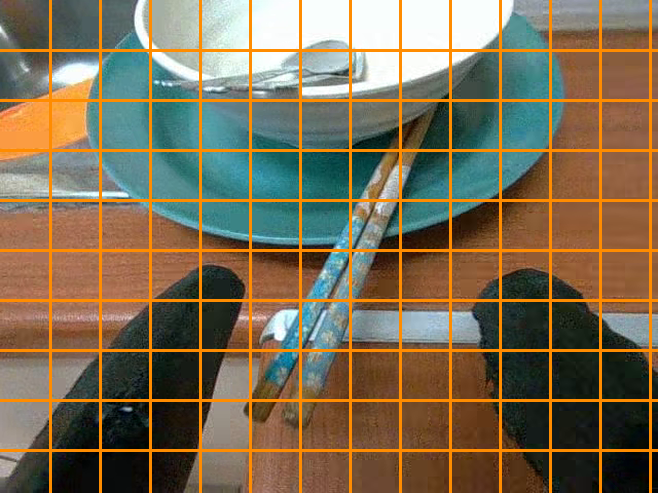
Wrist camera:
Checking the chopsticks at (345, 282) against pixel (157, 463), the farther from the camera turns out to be the chopsticks at (345, 282).
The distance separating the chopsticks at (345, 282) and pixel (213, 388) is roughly 62 mm.
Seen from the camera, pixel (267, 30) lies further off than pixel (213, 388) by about 149 mm.
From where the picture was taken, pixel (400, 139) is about 174 mm away.
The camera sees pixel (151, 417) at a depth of 60 mm.
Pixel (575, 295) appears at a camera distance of 86 mm.
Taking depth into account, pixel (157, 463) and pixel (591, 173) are 213 mm apart.
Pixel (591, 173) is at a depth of 195 mm.
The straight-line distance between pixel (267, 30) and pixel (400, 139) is 115 mm.
